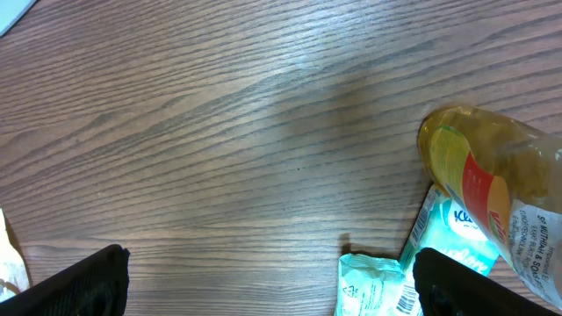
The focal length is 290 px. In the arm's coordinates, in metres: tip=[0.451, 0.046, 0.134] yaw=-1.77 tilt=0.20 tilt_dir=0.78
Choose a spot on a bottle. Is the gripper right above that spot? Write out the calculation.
Bottle: at (492, 190)
Spot straight below the gripper: (309, 147)
Error right in the picture ≈ 0.081 m
Error up in the picture ≈ 0.015 m (measured parallel to the ground, though from here the point appears below the landing spot)
Picture right, in the arm's axes = (cos(yaw), sin(yaw)) = (cos(-1.77), sin(-1.77)) = (-0.198, -0.980)
Picture up, in the arm's axes = (-sin(yaw), cos(yaw)) = (0.980, -0.198)
Move = error right * picture right + error up * picture up = 0.081 * (-0.198, -0.980) + 0.015 * (0.980, -0.198) = (-0.001, -0.082) m
Goal = tip + move = (0.451, 0.046) + (-0.001, -0.082) = (0.450, -0.036) m
Length of the move = sqrt((-0.001)^2 + (-0.082)^2) = 0.082 m
Lined up (within 0.02 m)? 0.082 >= 0.02, so no
